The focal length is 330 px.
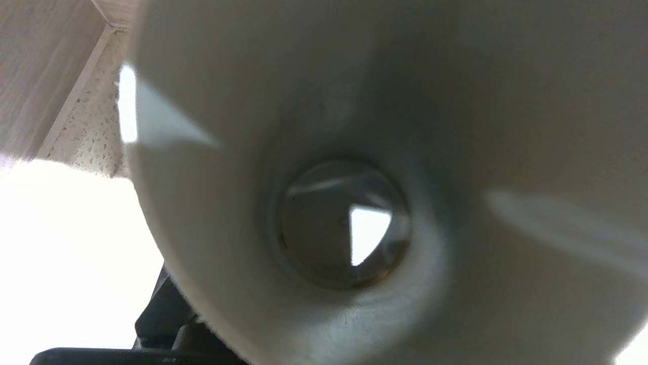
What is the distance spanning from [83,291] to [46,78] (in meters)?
0.126

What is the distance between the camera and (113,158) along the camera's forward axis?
0.226m

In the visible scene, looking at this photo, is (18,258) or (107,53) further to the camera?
(107,53)

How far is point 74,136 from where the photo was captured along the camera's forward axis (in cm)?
19.9

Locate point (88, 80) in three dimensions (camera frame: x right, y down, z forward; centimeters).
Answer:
(-14.9, -6.8, 20.6)

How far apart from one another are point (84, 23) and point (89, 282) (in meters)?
0.159

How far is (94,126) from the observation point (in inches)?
8.21

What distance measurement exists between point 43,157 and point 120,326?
107 mm

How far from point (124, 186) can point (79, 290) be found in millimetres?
71

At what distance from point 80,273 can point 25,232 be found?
0.043 meters

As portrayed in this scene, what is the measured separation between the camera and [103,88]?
0.211 m

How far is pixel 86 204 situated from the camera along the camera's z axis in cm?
21.0

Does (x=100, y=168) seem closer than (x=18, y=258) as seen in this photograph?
No

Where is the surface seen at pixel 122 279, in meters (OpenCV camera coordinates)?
(-0.126, 0.056, 0.204)

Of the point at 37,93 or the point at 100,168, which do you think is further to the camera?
the point at 100,168

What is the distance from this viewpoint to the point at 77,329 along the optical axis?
0.193m

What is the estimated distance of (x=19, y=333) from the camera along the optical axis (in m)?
0.177

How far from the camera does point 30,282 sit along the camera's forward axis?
0.587 feet

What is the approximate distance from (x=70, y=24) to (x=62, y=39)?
0.037 feet

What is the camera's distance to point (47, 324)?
192 mm

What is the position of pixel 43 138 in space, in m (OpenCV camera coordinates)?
(-0.160, -0.029, 0.187)
